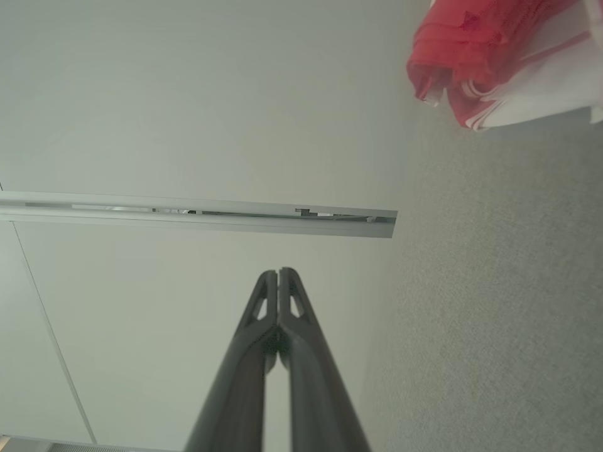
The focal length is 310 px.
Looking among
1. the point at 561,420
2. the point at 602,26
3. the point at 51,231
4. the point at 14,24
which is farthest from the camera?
the point at 51,231

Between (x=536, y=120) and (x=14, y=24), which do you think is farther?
(x=14, y=24)

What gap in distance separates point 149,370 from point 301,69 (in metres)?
0.857

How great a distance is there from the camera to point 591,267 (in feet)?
0.527

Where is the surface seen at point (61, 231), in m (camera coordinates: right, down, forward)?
(-0.541, 0.013, 0.650)

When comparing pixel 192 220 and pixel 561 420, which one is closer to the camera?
pixel 561 420

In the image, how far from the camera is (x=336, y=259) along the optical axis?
70.2 cm

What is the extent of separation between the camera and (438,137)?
12.81 inches

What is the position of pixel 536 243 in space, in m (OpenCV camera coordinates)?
(0.140, 0.010, 0.194)

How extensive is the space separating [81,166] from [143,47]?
0.884ft

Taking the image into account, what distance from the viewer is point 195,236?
0.665 meters

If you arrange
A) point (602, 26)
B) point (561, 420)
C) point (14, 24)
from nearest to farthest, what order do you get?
point (602, 26), point (561, 420), point (14, 24)

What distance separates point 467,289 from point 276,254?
1.544 ft

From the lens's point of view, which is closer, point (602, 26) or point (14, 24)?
point (602, 26)

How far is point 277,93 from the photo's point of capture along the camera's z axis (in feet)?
1.806

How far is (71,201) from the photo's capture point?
2.040 feet

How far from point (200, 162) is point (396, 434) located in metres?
0.539

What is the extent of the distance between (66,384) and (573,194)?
1.194m

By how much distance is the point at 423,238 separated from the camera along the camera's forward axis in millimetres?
350

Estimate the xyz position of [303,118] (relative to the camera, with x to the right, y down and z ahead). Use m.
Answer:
(0.002, -0.197, 0.571)

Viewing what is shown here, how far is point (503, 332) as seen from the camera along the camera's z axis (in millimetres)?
215

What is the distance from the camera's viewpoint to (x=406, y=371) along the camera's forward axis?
372 mm

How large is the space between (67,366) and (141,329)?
0.293 metres
